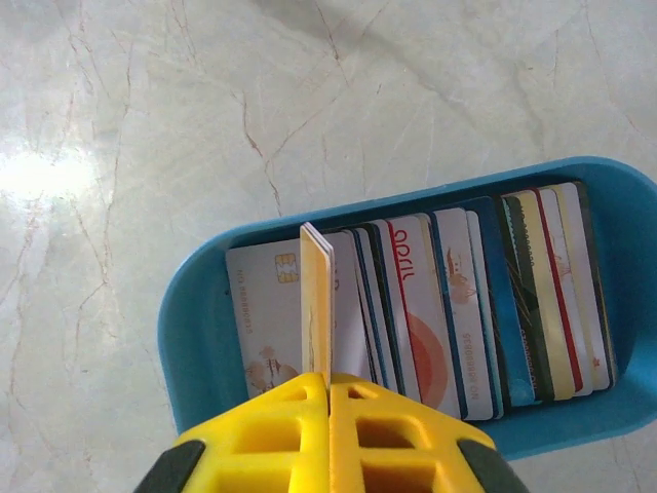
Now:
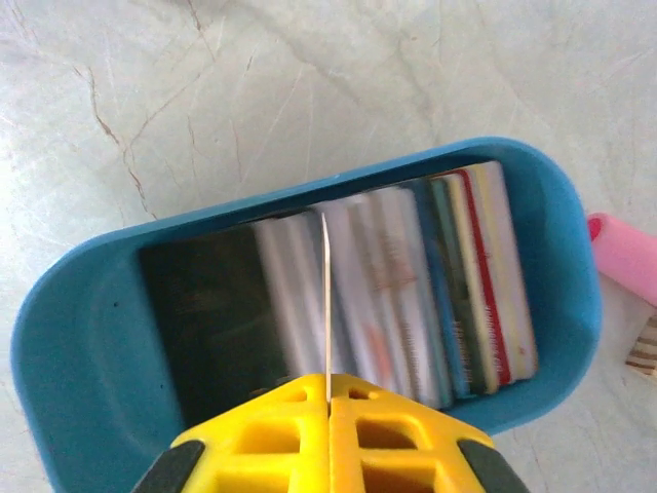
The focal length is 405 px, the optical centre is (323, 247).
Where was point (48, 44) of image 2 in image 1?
[212, 72]
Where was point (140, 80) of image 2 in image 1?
[284, 102]
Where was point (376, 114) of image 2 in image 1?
[491, 137]
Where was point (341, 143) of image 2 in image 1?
[457, 163]
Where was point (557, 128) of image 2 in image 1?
out of view
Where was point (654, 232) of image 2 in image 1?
out of view
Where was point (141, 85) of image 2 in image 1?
[284, 107]
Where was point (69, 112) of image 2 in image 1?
[223, 128]
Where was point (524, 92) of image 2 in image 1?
[636, 120]
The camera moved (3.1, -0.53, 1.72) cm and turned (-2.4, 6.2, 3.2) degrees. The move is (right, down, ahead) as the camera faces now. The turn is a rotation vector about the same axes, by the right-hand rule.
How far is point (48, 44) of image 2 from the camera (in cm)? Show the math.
Match in image 1: (212, 72)
Lens distortion: small
Without the rotation = (212, 72) rotated by (2.4, -6.2, -3.2) degrees = (150, 52)
Disparity in x = 150 - 48 = 102 px
Pixels from centre = 150 - 323 = -173 px
Depth = (focal length * move right - pixels from centre * move ahead) / disparity = (405 * 3.1 - (-173) * 1.72) / 102 = (1255.5 - (-297.56)) / 102 = 1553.06 / 102 = 15.2 cm
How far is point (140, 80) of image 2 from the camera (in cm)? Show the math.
Match in image 1: (284, 102)
Lens distortion: small
Without the rotation = (284, 102) rotated by (2.4, -6.2, -3.2) degrees = (229, 84)
Disparity in x = 229 - 140 = 89 px
Pixels from centre = 229 - 323 = -94 px
Depth = (focal length * move right - pixels from centre * move ahead) / disparity = (405 * 3.1 - (-94) * 1.72) / 89 = (1255.5 - (-161.68)) / 89 = 1417.18 / 89 = 15.9 cm
